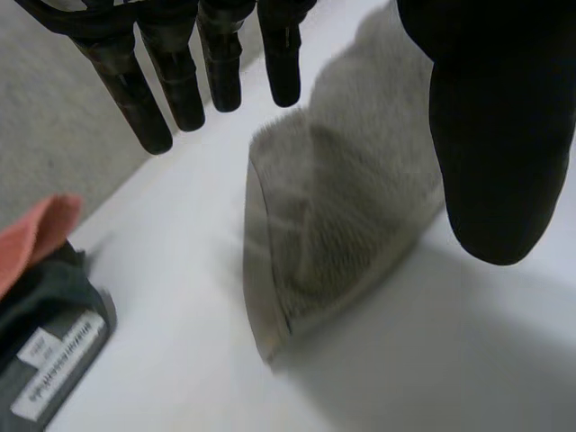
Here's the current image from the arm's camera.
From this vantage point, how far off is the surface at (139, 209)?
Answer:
17.1 in
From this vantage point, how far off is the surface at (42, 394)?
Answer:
8.7 in
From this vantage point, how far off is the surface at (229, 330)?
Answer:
7.7 in
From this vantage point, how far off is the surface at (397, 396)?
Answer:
5.5 in
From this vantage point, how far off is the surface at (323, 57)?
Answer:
16.7 in
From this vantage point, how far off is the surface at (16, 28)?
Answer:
20.3 in
